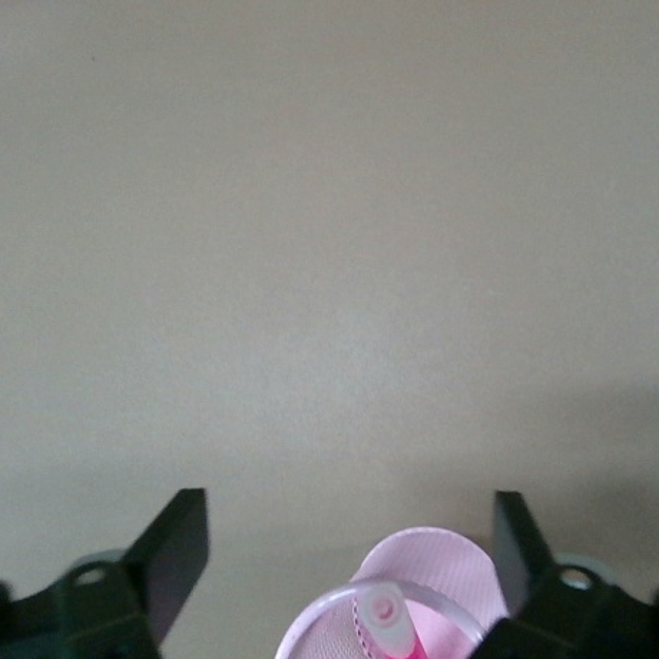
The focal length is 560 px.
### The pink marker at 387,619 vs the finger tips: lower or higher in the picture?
Lower

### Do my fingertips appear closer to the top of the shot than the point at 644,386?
No

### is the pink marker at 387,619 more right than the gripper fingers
Yes

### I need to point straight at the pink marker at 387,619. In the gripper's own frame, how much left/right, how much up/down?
Right by 1.1 cm and down by 4.3 cm

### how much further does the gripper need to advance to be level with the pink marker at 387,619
2.2 cm

